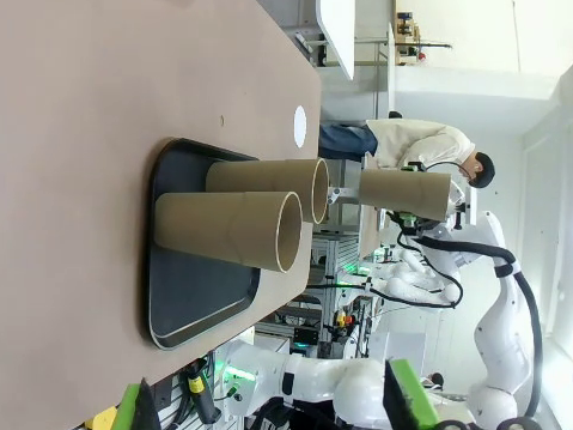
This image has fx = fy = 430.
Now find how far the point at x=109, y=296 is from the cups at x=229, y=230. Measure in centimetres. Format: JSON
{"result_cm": 14.5}
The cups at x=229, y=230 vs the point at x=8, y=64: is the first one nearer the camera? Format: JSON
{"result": false}
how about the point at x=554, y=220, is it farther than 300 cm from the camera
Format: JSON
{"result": true}
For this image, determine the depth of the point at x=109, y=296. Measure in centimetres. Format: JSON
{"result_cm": 42.2}
